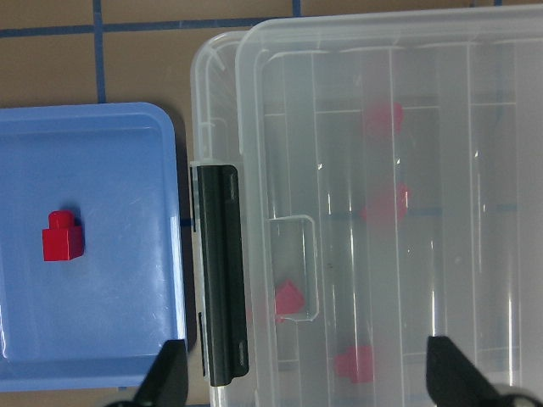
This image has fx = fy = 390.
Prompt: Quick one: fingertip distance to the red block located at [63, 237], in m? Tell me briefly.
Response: 0.387 metres away.

